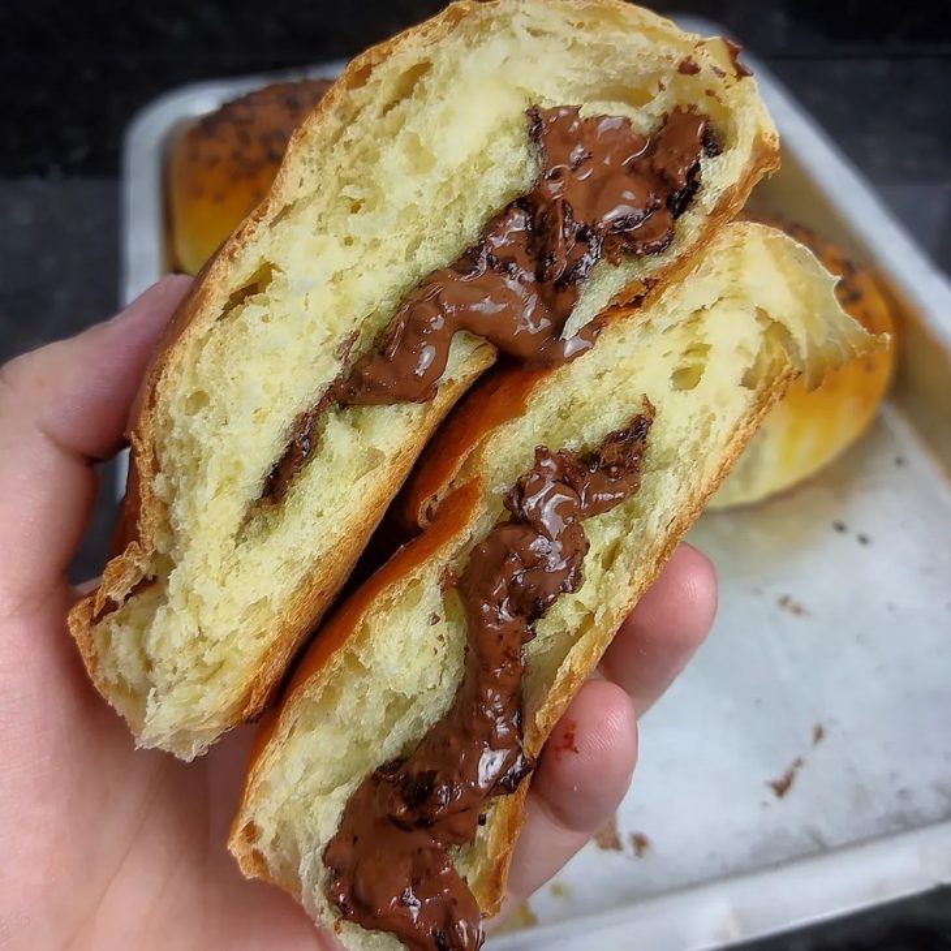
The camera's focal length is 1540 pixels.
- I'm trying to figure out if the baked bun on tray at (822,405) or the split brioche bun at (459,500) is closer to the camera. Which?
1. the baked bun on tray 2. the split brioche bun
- 2.
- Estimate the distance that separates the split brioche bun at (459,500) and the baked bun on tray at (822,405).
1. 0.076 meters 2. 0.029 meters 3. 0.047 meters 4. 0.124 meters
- 4.
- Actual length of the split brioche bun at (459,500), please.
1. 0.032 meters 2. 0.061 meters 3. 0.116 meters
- 3.
